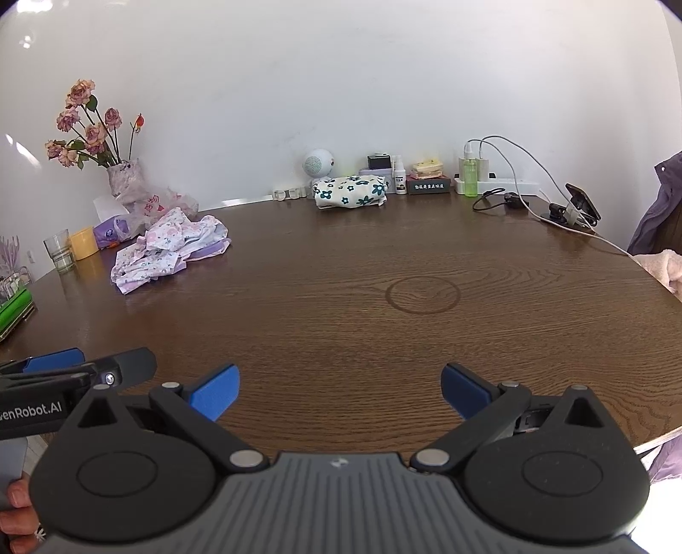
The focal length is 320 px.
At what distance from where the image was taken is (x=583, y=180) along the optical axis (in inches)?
27.60

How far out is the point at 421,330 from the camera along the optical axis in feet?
0.879

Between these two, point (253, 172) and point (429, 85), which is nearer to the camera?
point (429, 85)

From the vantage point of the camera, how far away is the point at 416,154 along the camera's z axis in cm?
78.3

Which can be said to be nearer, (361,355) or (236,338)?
(361,355)

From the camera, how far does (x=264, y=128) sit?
80.5cm

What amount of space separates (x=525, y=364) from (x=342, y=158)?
29.57 inches

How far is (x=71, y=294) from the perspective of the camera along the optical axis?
1.530 feet

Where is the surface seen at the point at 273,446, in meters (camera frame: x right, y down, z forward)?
(-0.043, 0.098, 0.179)

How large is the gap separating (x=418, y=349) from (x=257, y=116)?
82.4 centimetres

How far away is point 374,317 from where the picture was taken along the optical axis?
0.966ft

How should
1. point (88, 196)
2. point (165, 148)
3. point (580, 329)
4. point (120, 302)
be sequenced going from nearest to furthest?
point (580, 329)
point (120, 302)
point (165, 148)
point (88, 196)

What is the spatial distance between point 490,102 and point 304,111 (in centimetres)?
50.7

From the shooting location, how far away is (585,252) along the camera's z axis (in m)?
0.358

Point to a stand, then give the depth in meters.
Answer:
(582,202), 0.452 meters

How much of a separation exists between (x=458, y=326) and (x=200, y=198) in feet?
3.053

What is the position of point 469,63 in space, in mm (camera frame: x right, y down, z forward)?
(336, -593, 628)

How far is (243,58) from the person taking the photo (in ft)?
2.310
